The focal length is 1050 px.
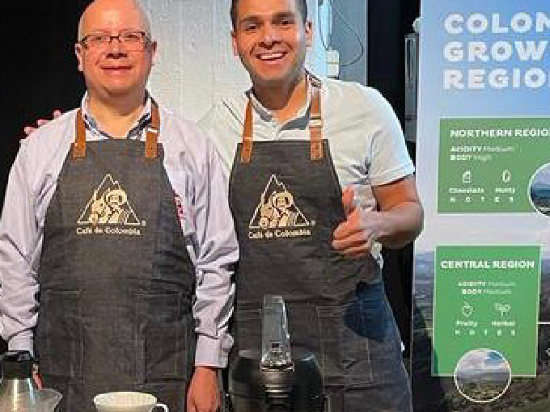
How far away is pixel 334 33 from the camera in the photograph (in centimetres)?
367

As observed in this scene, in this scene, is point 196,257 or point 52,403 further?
point 196,257

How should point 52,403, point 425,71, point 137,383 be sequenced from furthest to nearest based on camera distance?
1. point 425,71
2. point 137,383
3. point 52,403

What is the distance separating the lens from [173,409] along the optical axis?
266 cm

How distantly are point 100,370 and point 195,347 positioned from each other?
10.1 inches

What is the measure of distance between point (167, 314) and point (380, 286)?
64cm

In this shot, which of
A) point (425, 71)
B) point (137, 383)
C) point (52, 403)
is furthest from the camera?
point (425, 71)

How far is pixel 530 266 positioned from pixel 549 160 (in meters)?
0.34

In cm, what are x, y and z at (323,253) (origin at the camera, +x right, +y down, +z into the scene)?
(12, 13, 285)

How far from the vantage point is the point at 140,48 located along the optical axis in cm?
260

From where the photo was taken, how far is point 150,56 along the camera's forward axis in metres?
2.66

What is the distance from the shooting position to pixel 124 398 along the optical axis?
183 cm

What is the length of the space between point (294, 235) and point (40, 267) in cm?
67

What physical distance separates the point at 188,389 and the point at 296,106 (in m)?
0.81

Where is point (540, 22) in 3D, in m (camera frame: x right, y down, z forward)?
(0.80, -0.56, 3.37)

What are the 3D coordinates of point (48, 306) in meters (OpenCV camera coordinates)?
(-0.58, 0.26, 2.64)

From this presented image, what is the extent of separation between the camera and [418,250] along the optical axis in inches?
134

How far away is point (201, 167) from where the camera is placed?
2.73 m

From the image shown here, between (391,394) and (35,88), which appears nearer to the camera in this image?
(391,394)

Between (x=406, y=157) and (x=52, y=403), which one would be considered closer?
(x=52, y=403)

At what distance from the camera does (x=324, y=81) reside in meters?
2.92

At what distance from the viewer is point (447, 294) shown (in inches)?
135

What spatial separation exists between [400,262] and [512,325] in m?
0.42
